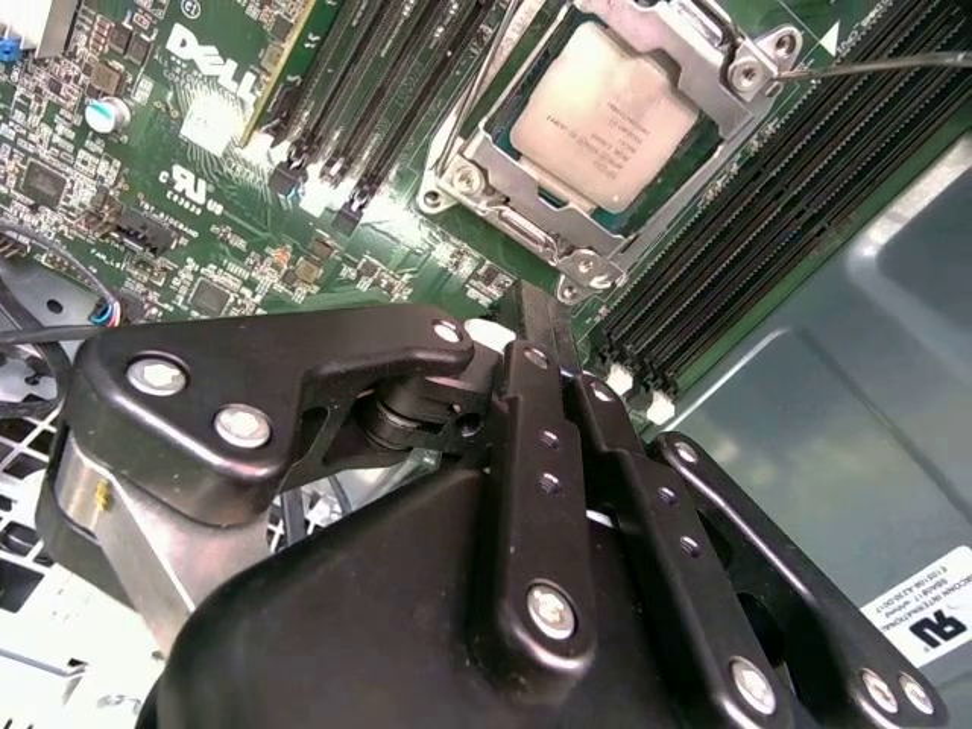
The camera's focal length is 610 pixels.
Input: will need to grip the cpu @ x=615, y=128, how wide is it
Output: About 4.4 centimeters
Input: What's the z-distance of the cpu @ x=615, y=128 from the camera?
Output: About 17.1 centimeters
